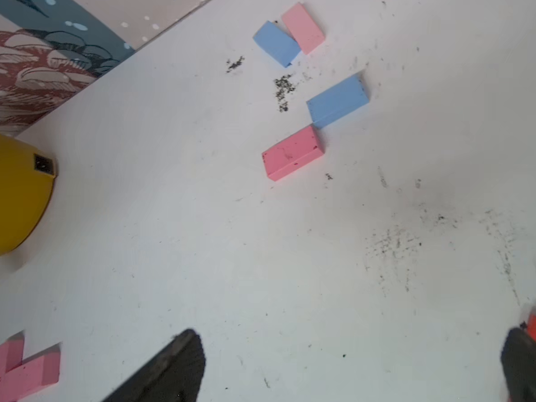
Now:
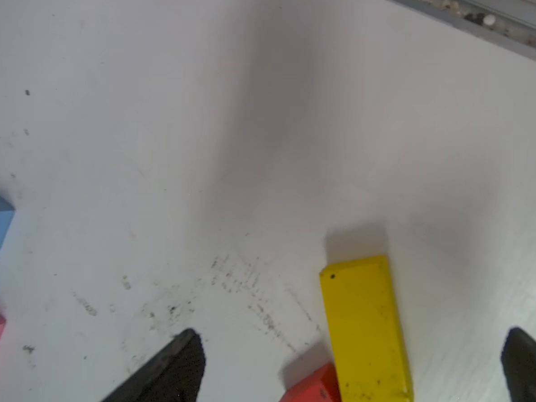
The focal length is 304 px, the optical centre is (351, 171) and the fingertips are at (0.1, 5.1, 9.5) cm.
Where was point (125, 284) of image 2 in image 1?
[417, 184]
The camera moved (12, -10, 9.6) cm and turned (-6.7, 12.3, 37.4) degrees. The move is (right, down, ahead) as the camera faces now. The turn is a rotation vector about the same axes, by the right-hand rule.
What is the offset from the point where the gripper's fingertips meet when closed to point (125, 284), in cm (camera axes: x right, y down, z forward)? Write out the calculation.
In image 1: (417, 184)
Lens distortion: small
Corrected for the turn = (417, 184) rotated by (6.7, -12.3, -37.4) degrees = (339, 129)
Disparity in x = 339 - 125 = 214 px
Pixels from centre = 339 - 351 = -12 px
Depth = (focal length * move right - pixels from centre * move ahead) / disparity = (304 * 12 - (-12) * 9.6) / 214 = (3648 - (-115.2)) / 214 = 3763.2 / 214 = 17.6 cm
Right of the camera ~ -13.1 cm
Down from the camera ~ 6.1 cm
From the fingertips = (right, down, depth) - fingertips = (-13.1, 6.1, 17.6) - (0.1, 5.1, 9.5) = (-13.2, 1.0, 8.1) cm
Between the fingers? no
